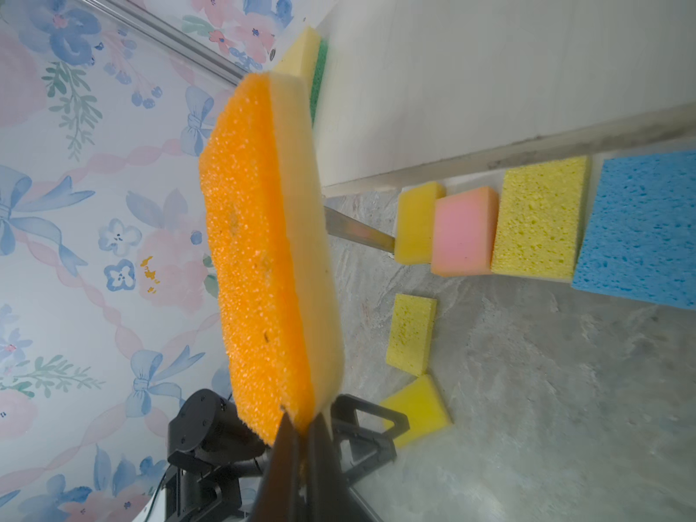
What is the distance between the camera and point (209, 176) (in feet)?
0.348

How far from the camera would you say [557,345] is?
1.282 ft

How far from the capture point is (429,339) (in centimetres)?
50.5

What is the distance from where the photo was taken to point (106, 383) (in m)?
0.532

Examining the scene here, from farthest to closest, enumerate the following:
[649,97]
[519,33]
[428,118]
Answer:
[428,118] > [519,33] > [649,97]

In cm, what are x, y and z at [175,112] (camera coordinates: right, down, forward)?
(-37.9, -30.5, 58.7)

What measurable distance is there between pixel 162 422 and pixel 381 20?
78.8cm

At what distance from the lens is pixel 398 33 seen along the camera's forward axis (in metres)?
0.167

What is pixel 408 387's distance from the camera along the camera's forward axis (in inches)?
19.68

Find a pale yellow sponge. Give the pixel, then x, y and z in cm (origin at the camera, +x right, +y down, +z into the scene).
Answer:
[411, 333], at (10.1, 11.6, 52.2)

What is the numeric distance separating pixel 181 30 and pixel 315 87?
555 mm

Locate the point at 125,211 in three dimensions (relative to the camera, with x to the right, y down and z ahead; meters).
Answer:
(-0.455, -0.094, 0.531)

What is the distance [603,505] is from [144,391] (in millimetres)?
741

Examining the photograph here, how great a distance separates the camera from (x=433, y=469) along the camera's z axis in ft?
1.513

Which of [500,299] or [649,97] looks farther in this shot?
[500,299]

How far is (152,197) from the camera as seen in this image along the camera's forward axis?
0.563 m

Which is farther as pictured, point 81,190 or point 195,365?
point 195,365

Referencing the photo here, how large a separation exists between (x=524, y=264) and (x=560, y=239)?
0.126ft
